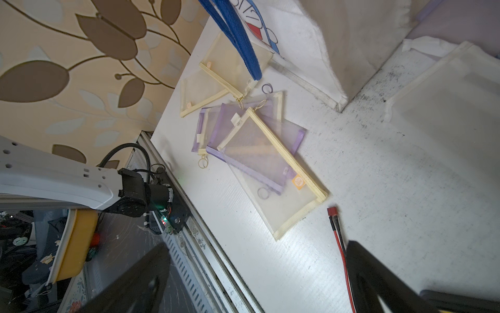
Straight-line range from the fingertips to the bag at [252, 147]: 28.2 centimeters.
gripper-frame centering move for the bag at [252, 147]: Left 0.5 centimeters and down 6.6 centimeters.
